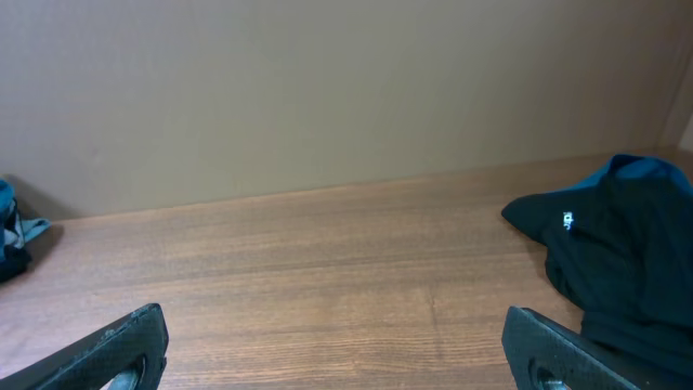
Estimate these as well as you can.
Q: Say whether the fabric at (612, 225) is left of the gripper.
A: No.
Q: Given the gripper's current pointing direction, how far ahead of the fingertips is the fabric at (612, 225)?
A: Looks like 23.9cm.
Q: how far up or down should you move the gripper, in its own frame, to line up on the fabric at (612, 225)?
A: Shift 10.5cm down.
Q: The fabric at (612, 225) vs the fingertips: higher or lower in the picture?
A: In the picture, the fabric at (612, 225) appears higher than the fingertips.
